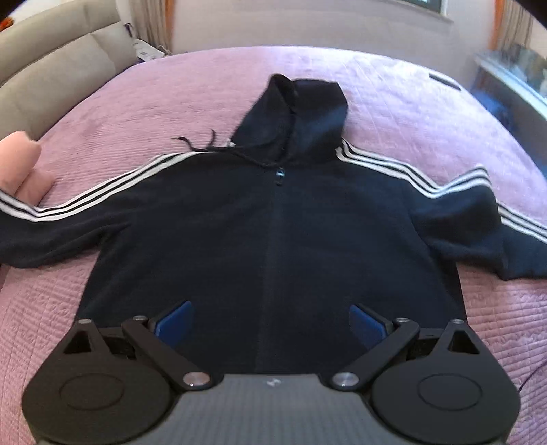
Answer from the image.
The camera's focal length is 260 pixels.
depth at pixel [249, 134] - 44.3 cm
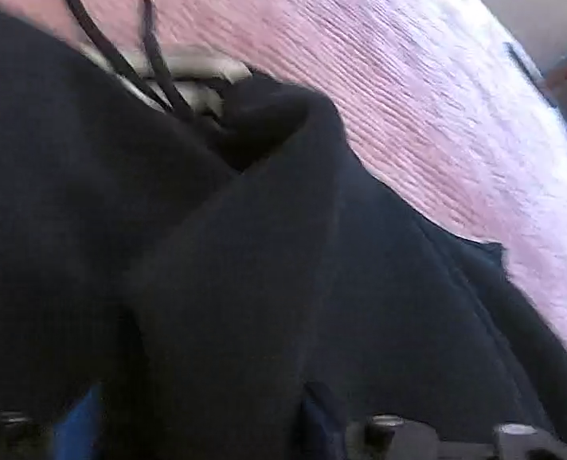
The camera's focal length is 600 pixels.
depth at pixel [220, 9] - 32.0 cm
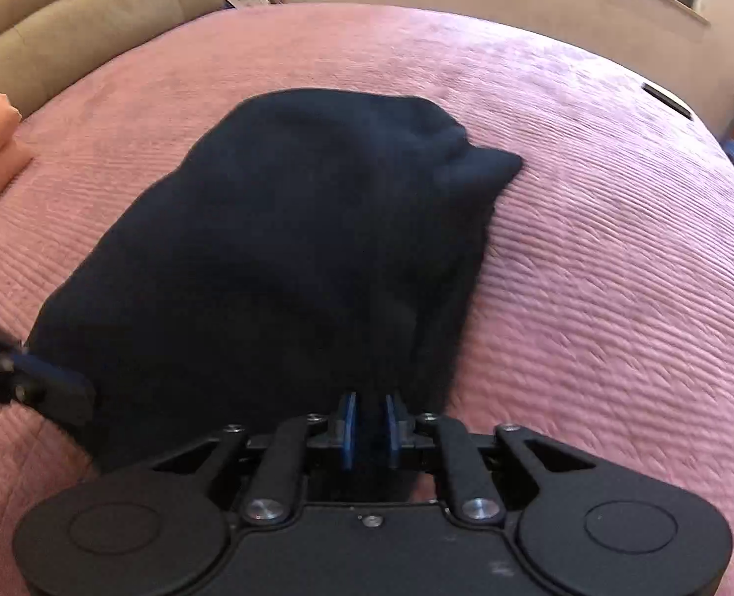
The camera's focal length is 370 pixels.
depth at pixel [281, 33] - 71.1 cm
